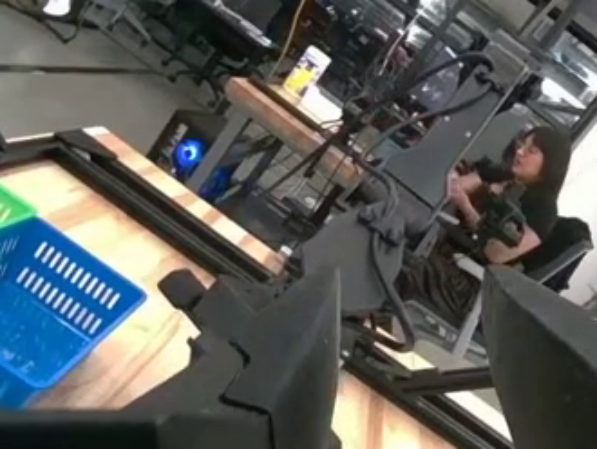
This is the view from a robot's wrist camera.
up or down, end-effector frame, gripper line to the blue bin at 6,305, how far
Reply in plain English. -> Nudge it 17.6 cm down.
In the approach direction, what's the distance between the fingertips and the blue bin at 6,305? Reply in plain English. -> 29.1 cm in the pointing direction.
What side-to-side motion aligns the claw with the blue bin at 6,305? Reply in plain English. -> My estimate is 28.3 cm to the left.
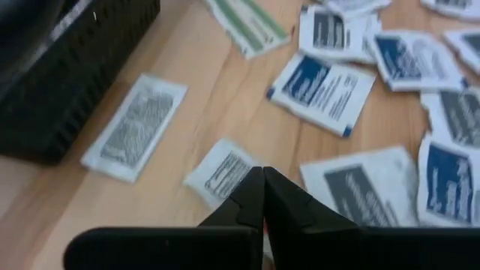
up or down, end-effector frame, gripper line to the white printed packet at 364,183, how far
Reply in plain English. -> Nudge it 0.5 cm down.
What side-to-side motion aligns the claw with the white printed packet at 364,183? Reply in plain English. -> My estimate is 4.8 cm to the right.
